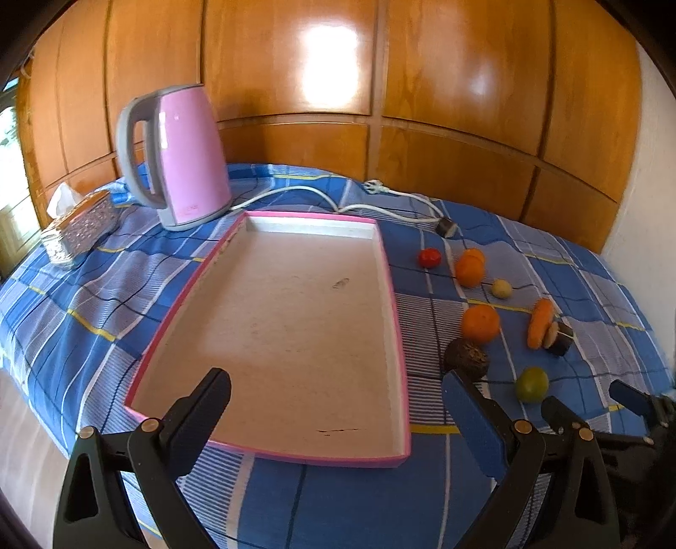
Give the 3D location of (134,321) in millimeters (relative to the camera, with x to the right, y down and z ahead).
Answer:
(-215, 29, 215)

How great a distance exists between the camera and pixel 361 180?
51.4 centimetres

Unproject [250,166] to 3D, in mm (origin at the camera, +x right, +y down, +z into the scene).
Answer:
(-184, -275, 489)

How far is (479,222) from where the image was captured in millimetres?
424

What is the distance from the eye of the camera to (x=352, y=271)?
11.56 inches

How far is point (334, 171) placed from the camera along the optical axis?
0.507m

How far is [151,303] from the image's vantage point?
0.239 meters

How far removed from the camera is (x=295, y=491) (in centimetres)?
12.5

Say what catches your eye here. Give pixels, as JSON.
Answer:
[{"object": "white cable", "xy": [297, 188]}]

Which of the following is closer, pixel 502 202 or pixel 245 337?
pixel 245 337

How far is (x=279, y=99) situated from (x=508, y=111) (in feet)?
1.570

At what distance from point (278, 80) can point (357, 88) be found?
0.525ft

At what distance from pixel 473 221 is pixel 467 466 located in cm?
42.4

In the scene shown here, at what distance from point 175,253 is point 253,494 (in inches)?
12.62

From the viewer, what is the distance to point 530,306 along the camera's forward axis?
0.880 feet

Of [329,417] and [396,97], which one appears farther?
[396,97]

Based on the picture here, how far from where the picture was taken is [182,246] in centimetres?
33.0

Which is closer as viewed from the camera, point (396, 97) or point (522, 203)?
point (396, 97)
